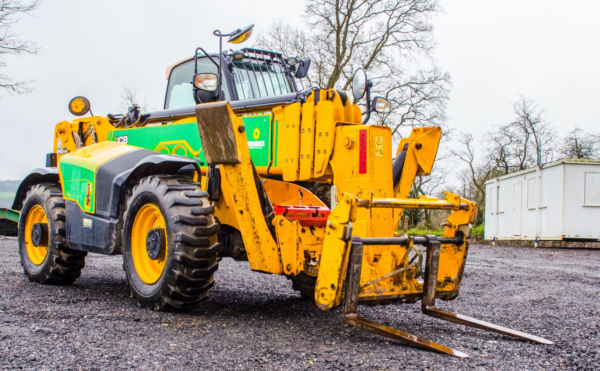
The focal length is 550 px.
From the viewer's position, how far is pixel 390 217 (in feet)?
14.8

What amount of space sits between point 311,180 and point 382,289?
1.38 m

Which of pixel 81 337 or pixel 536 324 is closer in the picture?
pixel 81 337

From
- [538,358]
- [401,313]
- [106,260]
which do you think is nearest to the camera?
[538,358]

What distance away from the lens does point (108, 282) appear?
6.64m

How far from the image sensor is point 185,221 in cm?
423

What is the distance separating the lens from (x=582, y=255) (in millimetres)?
13398

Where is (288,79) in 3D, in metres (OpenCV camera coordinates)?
(-0.14, -1.22, 6.36)

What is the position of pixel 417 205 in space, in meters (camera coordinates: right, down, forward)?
(0.90, 0.16, 4.22)

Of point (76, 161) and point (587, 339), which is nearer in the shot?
point (587, 339)

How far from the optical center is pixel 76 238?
18.4ft

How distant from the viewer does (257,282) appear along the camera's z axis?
279 inches

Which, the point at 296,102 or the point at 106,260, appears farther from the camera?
the point at 106,260

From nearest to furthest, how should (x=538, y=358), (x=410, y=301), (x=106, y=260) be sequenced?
1. (x=538, y=358)
2. (x=410, y=301)
3. (x=106, y=260)

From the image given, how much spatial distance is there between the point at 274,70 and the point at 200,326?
3.24 m

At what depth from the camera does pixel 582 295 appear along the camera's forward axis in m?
6.62

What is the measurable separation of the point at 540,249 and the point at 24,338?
48.2 ft

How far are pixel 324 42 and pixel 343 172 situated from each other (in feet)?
62.6

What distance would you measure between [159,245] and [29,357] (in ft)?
4.81

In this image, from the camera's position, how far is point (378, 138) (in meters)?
4.63

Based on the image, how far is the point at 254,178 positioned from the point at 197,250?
2.38 feet

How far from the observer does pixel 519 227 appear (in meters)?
17.5

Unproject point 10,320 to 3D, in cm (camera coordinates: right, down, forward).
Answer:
(-221, 103, 419)
